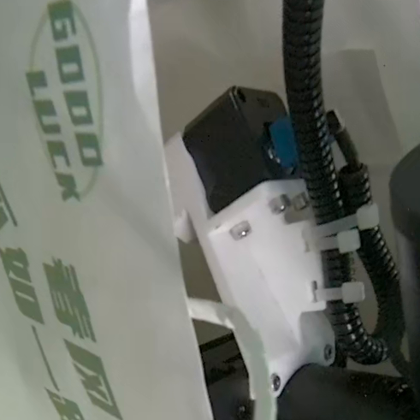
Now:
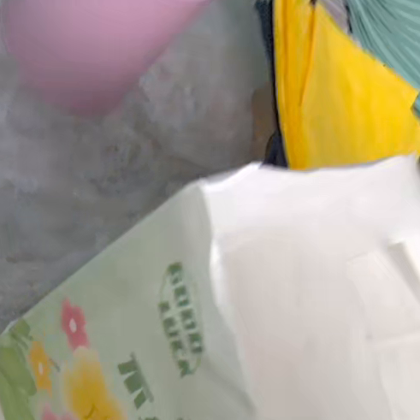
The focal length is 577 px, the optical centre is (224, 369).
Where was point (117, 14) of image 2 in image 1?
out of view
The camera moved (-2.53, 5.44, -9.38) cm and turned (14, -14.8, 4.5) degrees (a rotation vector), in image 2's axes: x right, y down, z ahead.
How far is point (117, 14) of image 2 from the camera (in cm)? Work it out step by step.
Match in image 1: out of view, so can't triangulate
Depth by eye ≈ 35.5 cm
